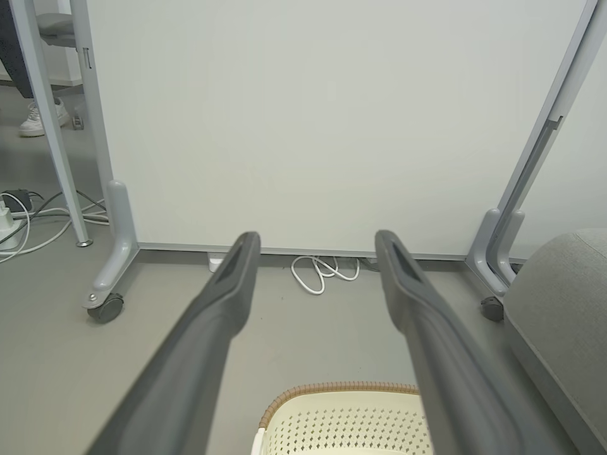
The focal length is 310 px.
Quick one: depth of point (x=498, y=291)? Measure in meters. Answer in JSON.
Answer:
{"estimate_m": 0.782}
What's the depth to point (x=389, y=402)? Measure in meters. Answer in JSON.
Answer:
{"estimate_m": 0.450}
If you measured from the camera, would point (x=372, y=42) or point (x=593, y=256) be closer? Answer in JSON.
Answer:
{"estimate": "point (x=593, y=256)"}
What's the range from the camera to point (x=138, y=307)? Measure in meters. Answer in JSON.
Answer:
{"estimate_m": 0.726}
